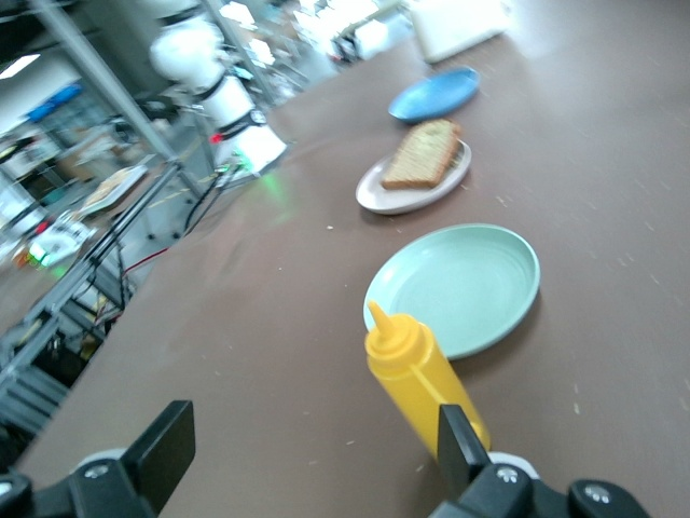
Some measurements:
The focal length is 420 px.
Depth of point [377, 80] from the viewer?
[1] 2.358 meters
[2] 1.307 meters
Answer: [2]
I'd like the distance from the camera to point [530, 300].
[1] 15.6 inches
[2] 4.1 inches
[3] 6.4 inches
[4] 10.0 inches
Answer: [1]
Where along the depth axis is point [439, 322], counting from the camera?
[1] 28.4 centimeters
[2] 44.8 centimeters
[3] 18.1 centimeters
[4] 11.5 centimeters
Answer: [2]
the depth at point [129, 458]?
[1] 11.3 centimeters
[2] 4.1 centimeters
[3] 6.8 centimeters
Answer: [1]
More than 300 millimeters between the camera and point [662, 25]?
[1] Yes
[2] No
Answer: [1]
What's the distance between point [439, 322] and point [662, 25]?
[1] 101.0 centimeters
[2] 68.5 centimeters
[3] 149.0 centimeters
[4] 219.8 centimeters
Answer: [2]
